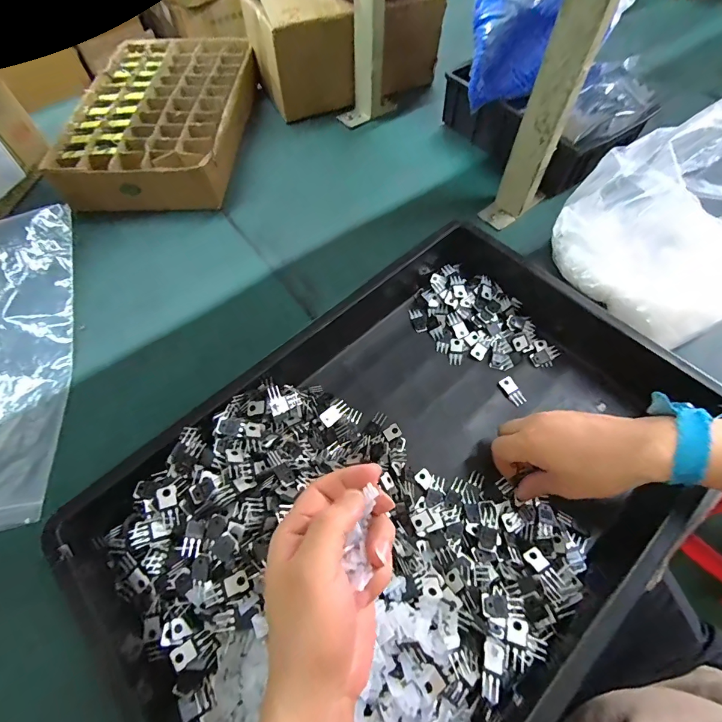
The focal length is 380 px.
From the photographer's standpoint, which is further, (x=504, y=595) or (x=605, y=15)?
(x=605, y=15)

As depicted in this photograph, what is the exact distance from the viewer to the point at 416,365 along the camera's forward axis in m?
0.474

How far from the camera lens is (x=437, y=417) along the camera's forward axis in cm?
44.2

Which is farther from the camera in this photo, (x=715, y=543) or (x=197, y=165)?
(x=715, y=543)

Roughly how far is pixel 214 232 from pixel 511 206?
46.5 cm

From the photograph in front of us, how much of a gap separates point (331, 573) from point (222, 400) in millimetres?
229

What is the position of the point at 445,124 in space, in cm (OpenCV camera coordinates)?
(16.2, -45.3, 73.5)

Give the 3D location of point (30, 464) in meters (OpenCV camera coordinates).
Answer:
(-0.367, 0.115, 0.426)

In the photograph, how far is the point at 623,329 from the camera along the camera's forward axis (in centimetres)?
40.7

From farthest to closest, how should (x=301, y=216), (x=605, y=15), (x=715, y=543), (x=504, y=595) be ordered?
(x=715, y=543) → (x=301, y=216) → (x=605, y=15) → (x=504, y=595)

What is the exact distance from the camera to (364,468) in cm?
26.5

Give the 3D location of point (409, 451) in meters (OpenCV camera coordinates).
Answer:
(0.052, 0.098, 0.417)

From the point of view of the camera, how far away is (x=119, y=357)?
0.508m

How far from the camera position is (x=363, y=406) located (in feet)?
1.454

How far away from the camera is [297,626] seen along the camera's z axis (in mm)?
201

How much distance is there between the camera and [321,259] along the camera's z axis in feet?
1.836

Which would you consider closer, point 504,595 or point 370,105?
point 504,595

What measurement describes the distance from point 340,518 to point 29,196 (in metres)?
0.821

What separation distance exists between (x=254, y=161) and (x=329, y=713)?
768mm

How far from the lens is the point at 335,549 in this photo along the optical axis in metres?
0.216

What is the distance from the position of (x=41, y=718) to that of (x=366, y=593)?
0.845 m

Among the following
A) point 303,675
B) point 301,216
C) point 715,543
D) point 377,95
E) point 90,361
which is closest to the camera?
point 303,675

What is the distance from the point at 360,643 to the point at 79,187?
731mm
